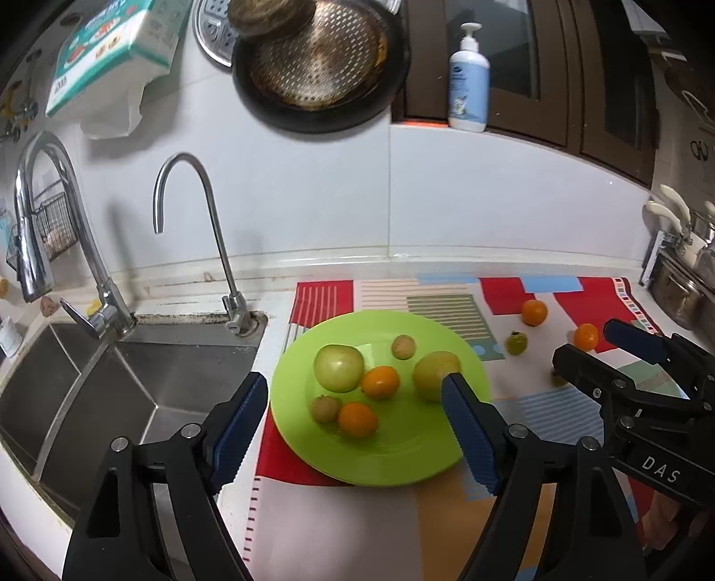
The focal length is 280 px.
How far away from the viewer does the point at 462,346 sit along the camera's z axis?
0.971 feet

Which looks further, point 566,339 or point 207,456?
point 566,339

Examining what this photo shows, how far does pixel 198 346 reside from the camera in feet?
1.19

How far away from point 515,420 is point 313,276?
347mm

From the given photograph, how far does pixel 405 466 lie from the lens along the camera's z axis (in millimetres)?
193

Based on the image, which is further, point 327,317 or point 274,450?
point 327,317

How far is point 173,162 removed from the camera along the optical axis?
0.593 ft

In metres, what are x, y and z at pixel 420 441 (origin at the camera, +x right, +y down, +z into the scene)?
(0.059, 0.122, 0.217)

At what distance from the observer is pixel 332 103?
26.2cm

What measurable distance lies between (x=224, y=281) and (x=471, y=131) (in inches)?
18.21

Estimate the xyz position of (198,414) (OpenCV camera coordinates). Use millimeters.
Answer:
(-186, 132, 272)

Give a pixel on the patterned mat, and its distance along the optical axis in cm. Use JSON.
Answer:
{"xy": [340, 523], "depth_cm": 16.4}

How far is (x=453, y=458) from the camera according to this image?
0.19 m

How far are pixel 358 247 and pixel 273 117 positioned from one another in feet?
0.77

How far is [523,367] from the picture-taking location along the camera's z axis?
28.6 cm

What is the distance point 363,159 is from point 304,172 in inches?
3.33

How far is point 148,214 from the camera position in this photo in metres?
0.36

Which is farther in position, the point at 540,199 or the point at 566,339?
the point at 540,199
